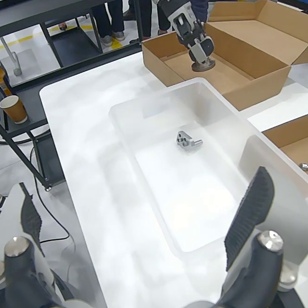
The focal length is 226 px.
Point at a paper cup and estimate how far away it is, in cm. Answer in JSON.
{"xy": [14, 109], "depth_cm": 87.3}
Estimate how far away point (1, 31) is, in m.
0.652
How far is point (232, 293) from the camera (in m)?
0.066
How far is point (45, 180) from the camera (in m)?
1.164
